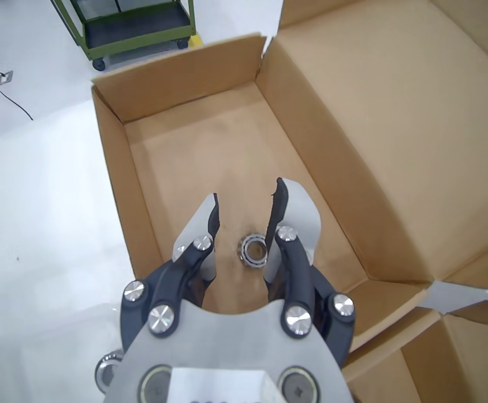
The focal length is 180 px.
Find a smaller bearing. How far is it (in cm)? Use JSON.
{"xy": [251, 249], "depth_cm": 18.6}
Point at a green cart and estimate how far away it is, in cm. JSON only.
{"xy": [134, 27], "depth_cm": 96.9}
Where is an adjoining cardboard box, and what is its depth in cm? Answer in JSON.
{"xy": [378, 123], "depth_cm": 16.2}
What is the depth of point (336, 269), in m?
0.186
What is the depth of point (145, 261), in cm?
15.7
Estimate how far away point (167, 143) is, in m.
0.230
